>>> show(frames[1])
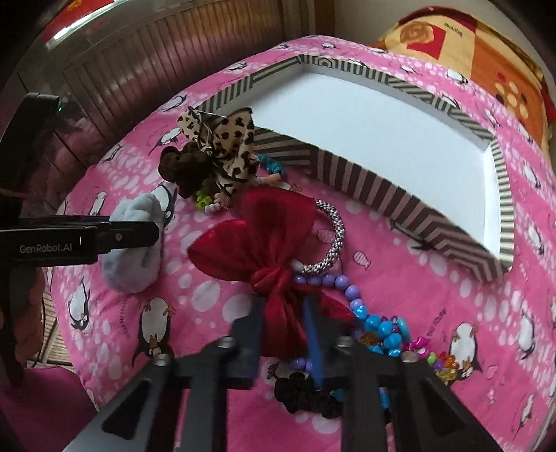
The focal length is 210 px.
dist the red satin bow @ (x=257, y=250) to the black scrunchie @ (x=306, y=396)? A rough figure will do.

9 cm

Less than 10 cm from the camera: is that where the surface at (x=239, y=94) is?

nope

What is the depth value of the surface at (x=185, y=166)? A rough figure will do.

14 cm

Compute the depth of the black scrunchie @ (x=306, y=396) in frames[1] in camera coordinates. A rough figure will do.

10 cm

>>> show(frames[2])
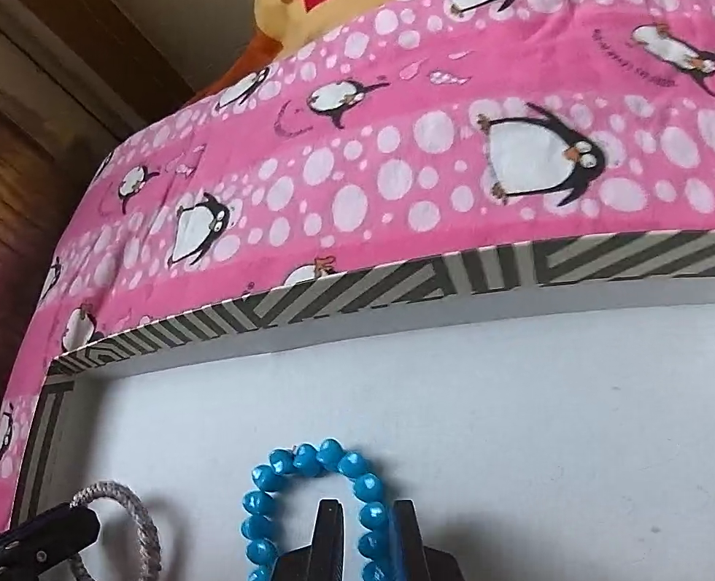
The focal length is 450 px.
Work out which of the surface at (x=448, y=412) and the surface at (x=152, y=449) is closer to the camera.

the surface at (x=448, y=412)

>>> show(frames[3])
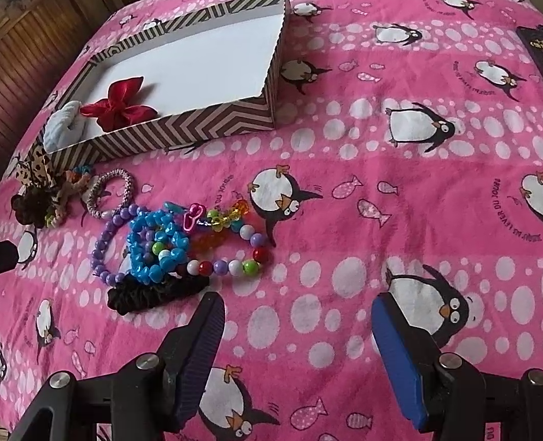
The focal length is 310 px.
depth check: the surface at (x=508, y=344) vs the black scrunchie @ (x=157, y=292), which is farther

the black scrunchie @ (x=157, y=292)

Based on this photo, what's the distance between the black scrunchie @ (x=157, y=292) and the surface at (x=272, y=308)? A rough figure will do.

7 cm

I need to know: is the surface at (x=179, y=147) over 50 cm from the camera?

nope

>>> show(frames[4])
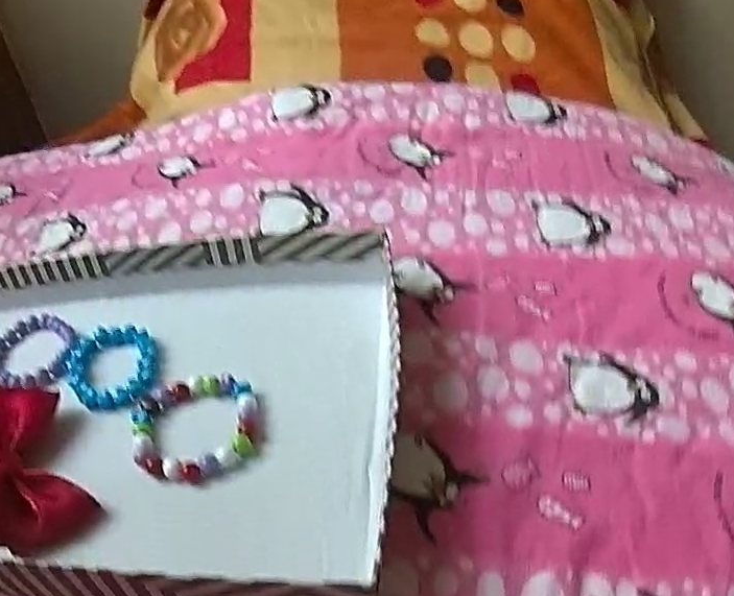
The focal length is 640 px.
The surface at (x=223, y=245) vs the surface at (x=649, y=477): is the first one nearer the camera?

nope

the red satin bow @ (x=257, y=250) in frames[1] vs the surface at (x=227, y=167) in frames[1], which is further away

the surface at (x=227, y=167) in frames[1]

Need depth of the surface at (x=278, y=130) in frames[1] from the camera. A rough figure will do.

20 cm

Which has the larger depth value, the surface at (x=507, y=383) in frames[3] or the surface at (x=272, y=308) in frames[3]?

the surface at (x=272, y=308) in frames[3]

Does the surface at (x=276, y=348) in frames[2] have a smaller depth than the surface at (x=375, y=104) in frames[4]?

yep

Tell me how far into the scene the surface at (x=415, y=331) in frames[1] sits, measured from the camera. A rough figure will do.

12 cm

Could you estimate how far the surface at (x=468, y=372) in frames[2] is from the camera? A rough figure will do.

14 cm

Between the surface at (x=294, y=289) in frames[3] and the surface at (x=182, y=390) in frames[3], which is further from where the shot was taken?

the surface at (x=294, y=289) in frames[3]

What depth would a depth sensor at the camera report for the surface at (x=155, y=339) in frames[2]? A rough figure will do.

19 cm

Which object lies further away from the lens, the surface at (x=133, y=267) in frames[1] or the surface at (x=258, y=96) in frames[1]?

the surface at (x=258, y=96) in frames[1]

